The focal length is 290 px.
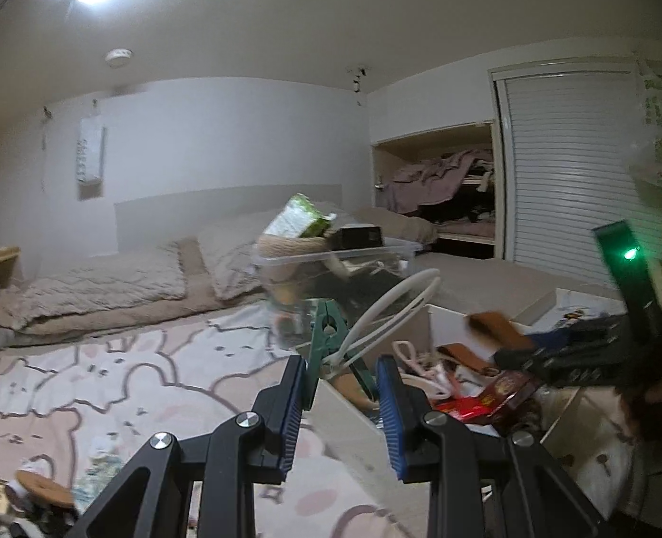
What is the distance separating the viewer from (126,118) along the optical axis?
0.937 meters

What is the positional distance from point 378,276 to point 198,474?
0.604 m

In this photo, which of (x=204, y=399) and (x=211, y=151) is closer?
(x=204, y=399)

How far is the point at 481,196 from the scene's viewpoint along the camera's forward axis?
4.219 feet

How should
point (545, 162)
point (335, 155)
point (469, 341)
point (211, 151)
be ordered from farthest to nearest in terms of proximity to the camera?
point (335, 155), point (211, 151), point (545, 162), point (469, 341)

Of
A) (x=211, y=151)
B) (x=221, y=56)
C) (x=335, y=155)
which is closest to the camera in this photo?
(x=221, y=56)

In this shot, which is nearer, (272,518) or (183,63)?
(272,518)

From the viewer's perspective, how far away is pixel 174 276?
2.900 ft

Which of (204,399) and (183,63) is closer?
(204,399)

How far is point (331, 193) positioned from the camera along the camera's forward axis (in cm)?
156.3

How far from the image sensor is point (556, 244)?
0.867 metres

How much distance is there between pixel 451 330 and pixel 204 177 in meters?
1.200

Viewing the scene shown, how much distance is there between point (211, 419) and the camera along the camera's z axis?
37.8cm

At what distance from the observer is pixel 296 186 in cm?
144.3

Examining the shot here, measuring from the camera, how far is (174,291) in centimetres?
82.2

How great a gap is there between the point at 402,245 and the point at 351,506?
57.6 centimetres

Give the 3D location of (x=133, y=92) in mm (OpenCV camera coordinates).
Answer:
(-896, -819, 920)

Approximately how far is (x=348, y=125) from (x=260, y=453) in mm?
1730

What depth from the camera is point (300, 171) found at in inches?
57.02

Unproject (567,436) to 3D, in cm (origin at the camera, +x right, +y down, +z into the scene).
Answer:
(26.3, 18.0, 20.3)

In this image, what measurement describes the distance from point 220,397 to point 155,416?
12.2 centimetres

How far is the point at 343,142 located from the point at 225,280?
106.5 cm

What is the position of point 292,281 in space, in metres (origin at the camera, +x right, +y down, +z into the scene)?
(-0.081, 0.027, 0.611)
